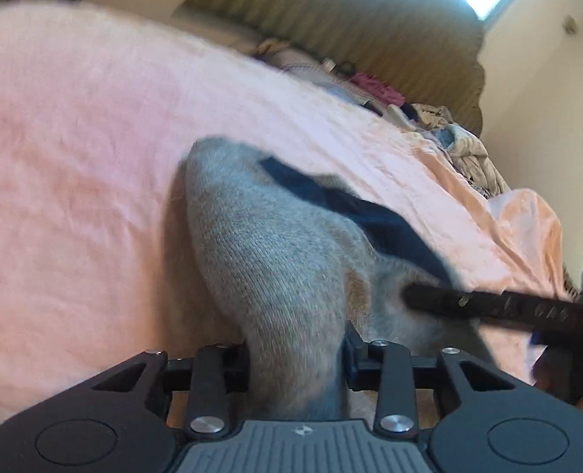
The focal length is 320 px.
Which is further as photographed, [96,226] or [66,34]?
[66,34]

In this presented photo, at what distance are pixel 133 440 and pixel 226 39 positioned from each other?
1420 millimetres

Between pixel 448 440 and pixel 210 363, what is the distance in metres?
0.067

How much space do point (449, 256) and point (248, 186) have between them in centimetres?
31.2

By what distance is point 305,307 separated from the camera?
10.9 centimetres

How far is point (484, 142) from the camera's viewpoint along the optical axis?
6.744ft

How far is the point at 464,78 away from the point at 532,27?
0.778m

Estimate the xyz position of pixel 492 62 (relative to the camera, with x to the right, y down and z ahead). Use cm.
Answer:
(127.0, -114.1, 155.2)

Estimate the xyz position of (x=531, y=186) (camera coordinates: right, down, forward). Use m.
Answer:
(1.637, -0.363, 1.740)

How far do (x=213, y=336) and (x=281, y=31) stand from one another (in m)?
1.366

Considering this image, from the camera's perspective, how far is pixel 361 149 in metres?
0.509

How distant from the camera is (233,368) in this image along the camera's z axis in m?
0.091

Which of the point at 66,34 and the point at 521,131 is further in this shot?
the point at 521,131

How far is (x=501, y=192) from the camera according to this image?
1.308 metres

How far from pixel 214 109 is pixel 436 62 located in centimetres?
162.2

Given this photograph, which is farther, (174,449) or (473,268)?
(473,268)

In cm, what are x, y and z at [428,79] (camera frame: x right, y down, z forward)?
(75.1, -88.9, 152.9)

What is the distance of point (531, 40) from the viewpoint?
4.690 ft

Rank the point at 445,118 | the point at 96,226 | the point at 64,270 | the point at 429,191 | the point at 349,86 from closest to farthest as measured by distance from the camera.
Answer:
1. the point at 64,270
2. the point at 96,226
3. the point at 429,191
4. the point at 349,86
5. the point at 445,118

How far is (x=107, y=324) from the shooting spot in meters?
0.131

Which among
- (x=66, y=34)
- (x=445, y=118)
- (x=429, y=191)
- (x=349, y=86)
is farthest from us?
(x=445, y=118)

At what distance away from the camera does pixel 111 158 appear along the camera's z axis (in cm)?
20.7

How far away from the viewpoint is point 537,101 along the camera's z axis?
1661 mm
